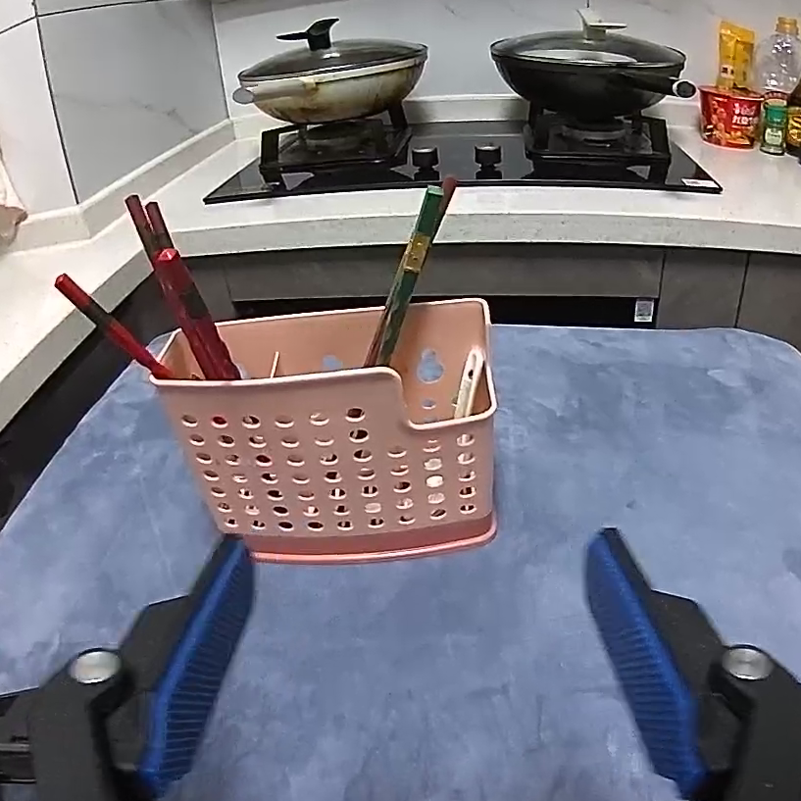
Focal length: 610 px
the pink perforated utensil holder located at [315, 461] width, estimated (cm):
18
